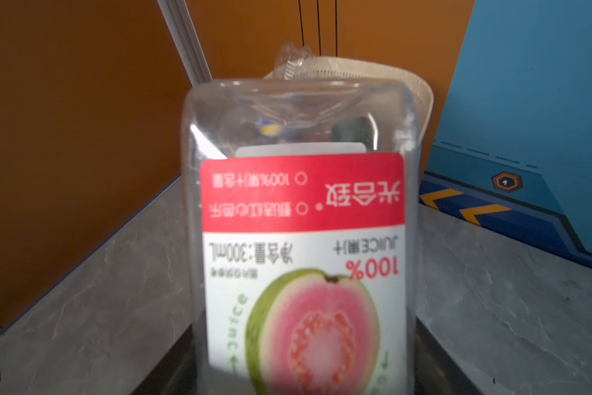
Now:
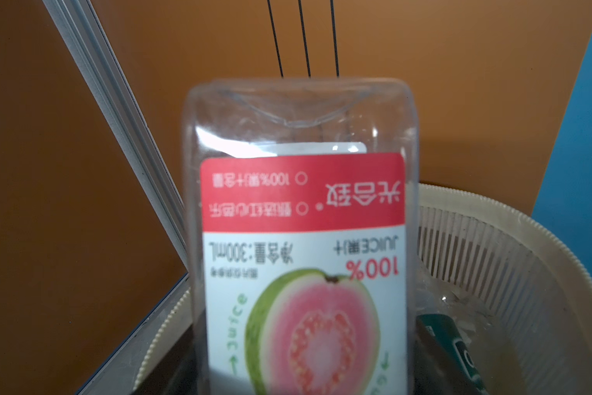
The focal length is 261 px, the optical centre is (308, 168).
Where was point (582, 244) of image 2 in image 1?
[473, 116]
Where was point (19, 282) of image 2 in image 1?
[114, 118]
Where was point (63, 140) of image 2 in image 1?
[133, 19]
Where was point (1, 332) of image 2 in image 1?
[107, 148]
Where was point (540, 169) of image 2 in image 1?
[453, 62]
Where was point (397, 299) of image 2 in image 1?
moved
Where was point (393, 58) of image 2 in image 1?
out of view
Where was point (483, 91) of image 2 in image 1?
[424, 3]
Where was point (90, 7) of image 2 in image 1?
out of view
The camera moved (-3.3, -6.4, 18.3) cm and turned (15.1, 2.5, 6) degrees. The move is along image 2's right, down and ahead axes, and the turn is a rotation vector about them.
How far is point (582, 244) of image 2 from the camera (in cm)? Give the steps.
Same point in image 1: (473, 116)
Lens distortion: small
Without the rotation = (473, 116) rotated by (-15.1, -2.5, -6) degrees = (451, 170)
Parallax in x = 451 - 582 = -131 px
Pixels from centre = 451 - 308 = 143 px
Depth = (focal length × move right - pixels from centre × move ahead) / parallax = (261 × (-3.3) - 143 × 18.3) / (-131) = (-861.3 - 2616.9) / (-131) = -3478.2 / (-131) = 26.6 cm
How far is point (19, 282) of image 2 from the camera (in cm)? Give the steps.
Same point in image 1: (114, 118)
Lens distortion: small, but non-square pixels can throw off triangulation
Estimated depth ≈ 39.1 cm
